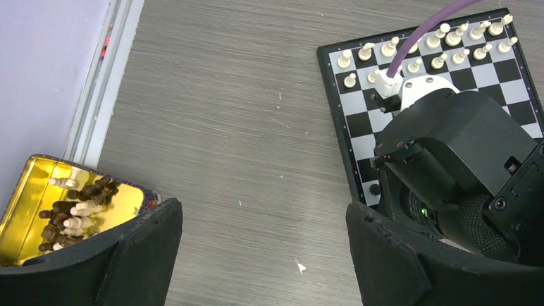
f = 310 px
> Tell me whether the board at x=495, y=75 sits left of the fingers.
no
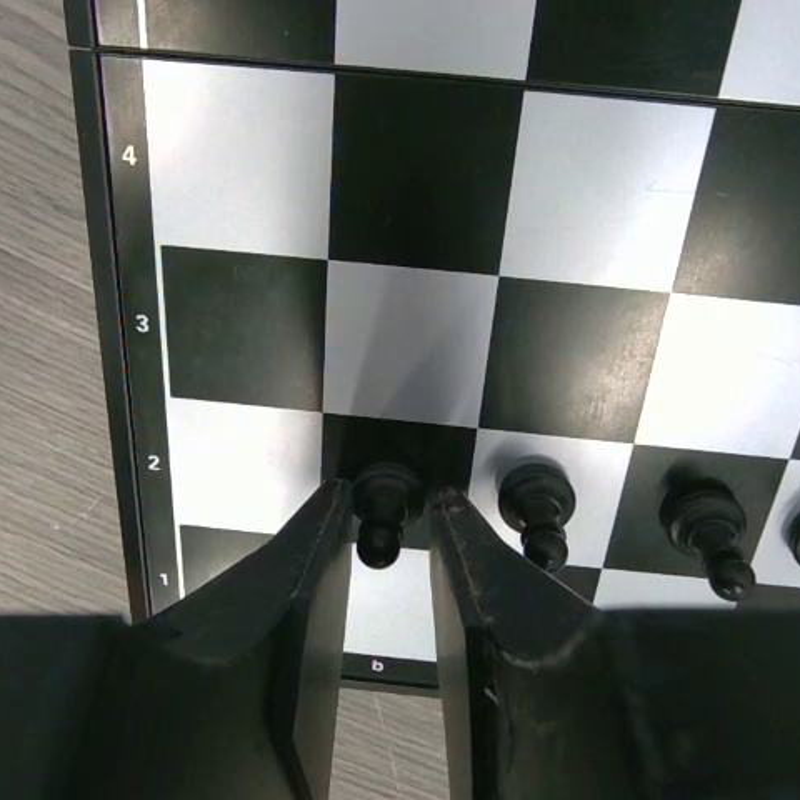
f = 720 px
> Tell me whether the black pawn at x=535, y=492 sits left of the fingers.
no
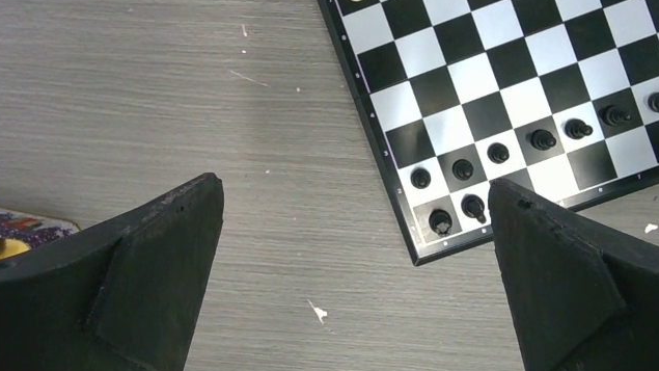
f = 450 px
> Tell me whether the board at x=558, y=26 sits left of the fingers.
no
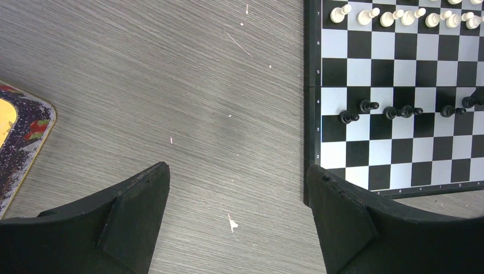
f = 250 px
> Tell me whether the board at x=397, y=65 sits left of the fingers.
no
